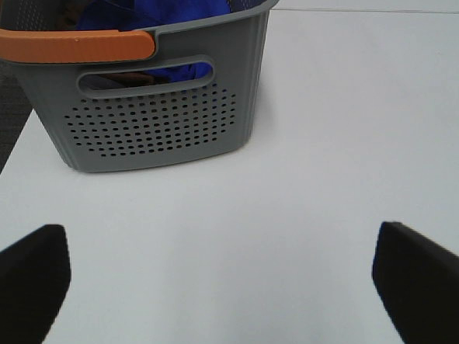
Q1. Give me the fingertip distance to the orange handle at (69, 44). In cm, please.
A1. 24.4

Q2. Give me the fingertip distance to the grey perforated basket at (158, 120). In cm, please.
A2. 28.6

